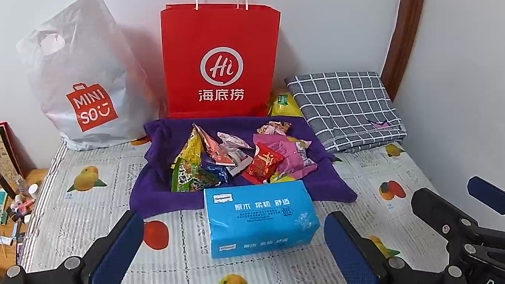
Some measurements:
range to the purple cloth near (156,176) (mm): 383
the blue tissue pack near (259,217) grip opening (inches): 3.9
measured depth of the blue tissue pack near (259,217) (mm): 303
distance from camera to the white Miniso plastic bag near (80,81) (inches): 13.9
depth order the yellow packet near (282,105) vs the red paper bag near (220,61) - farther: yellow packet
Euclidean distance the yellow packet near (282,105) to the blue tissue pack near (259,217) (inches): 13.0
